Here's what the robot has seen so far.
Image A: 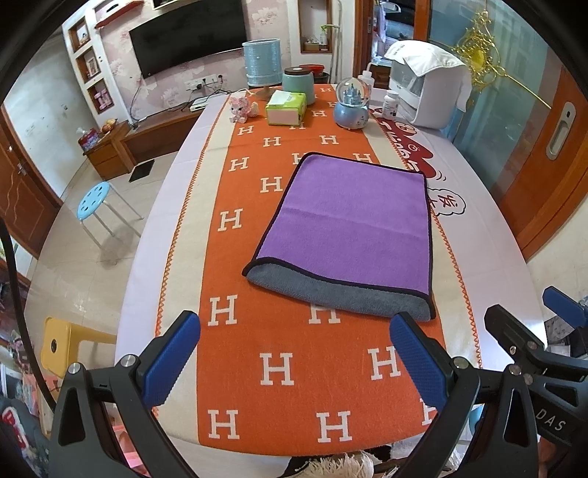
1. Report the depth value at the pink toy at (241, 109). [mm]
around 595 mm
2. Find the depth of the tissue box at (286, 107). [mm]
around 547 mm
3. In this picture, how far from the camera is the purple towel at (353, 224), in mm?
around 387 mm
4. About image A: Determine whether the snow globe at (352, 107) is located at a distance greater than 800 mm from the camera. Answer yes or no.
no
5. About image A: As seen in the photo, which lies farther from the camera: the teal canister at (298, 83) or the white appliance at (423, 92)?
the teal canister
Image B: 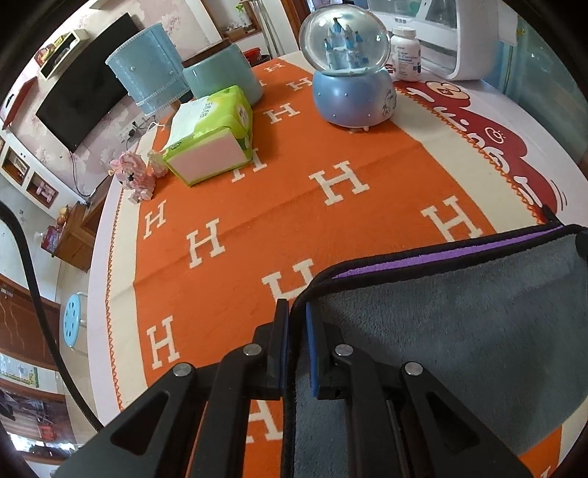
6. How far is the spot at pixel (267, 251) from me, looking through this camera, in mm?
around 199 mm
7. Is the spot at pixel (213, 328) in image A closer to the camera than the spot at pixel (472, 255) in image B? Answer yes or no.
no
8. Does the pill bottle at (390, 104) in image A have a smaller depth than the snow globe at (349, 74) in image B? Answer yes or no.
no
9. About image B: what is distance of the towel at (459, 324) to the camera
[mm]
around 118 mm
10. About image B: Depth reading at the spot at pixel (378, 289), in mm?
around 143 mm
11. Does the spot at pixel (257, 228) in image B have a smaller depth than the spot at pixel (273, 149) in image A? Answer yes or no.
yes
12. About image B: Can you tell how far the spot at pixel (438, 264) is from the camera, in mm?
around 137 mm
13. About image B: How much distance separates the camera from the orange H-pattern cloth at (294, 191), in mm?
around 219 mm
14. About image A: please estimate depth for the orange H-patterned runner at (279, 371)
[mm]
around 272 mm
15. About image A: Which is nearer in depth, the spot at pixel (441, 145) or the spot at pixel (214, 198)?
the spot at pixel (214, 198)
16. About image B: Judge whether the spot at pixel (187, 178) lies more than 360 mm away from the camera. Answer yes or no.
no
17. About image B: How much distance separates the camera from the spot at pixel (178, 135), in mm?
around 225 mm
